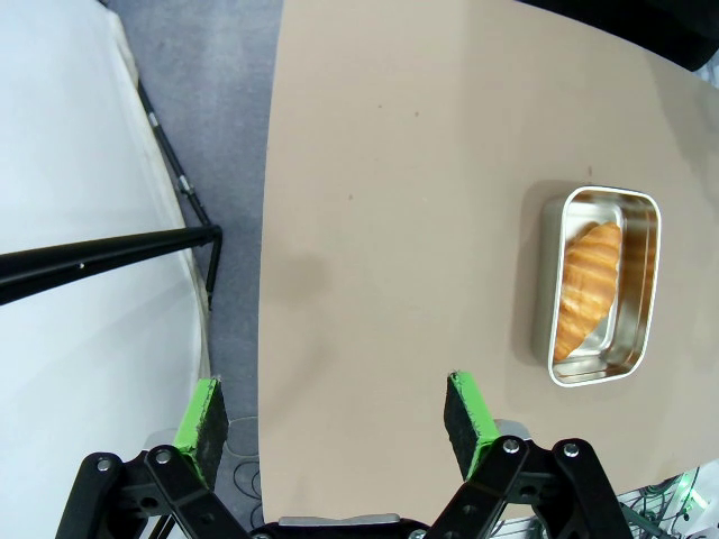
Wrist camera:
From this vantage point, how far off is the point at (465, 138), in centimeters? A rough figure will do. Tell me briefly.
The point at (465, 138) has a depth from the camera of 35 centimeters.
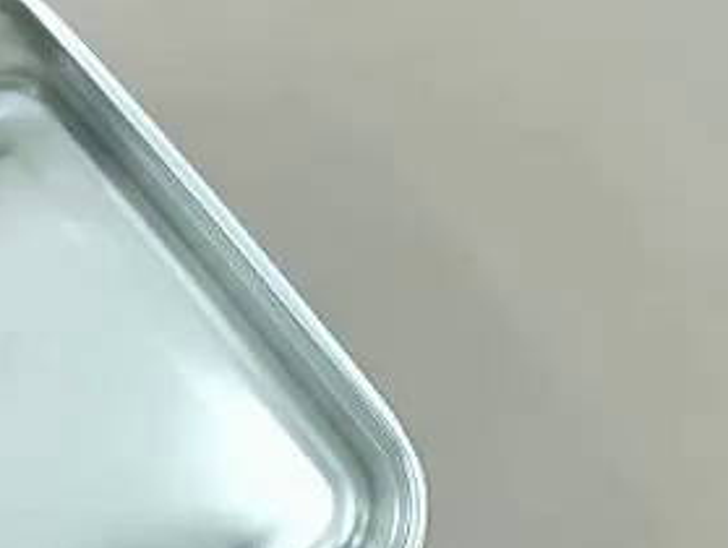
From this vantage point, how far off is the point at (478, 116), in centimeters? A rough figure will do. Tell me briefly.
The point at (478, 116) has a depth from the camera of 27 centimeters.
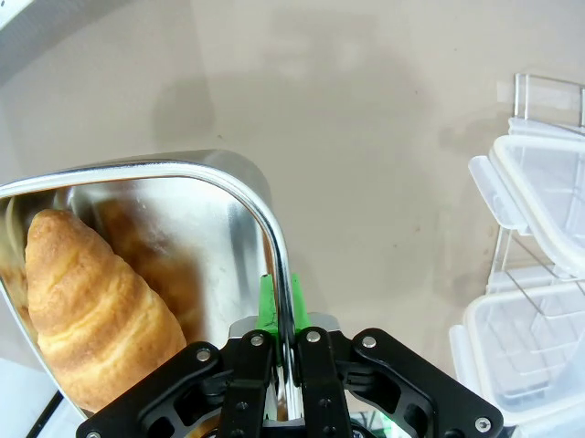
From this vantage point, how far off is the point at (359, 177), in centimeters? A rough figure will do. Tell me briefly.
The point at (359, 177) has a depth from the camera of 28 centimeters.
